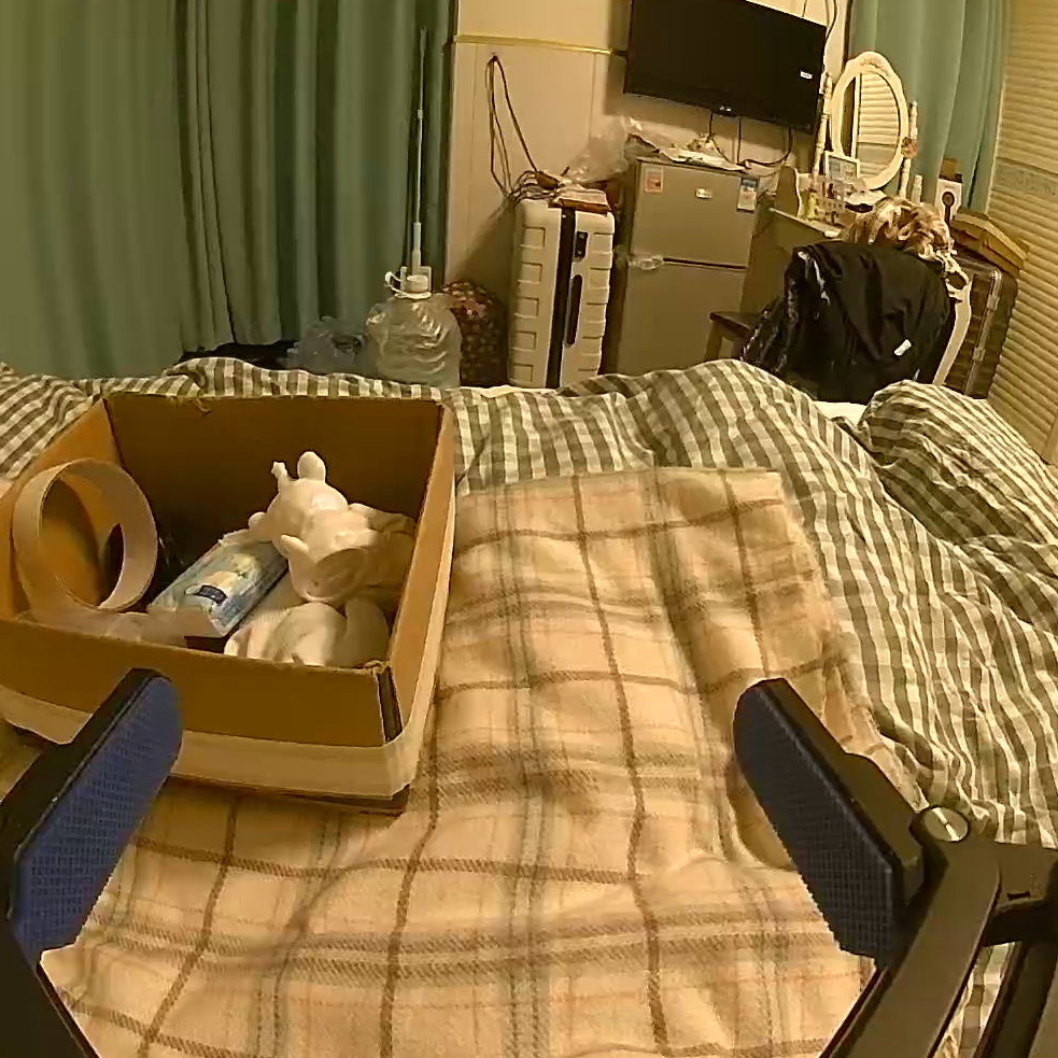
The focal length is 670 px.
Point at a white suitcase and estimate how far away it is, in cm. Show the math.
Position in the image: (560, 266)
Opposite edges: (512, 291), (608, 299)
Span in pixels = sqrt((608 - 512)**2 + (299 - 291)**2) = 96 px
Real span ~ 29.8 cm
Depth = focal length * real span / span in pixels = 670 * 29.8 / 96 = 208.0 cm
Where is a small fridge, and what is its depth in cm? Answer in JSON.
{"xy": [679, 261], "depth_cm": 192.7}
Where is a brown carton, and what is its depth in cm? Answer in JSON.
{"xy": [339, 732], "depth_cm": 22.9}
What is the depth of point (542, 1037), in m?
0.161
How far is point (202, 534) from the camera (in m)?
0.410
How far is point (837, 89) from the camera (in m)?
1.839
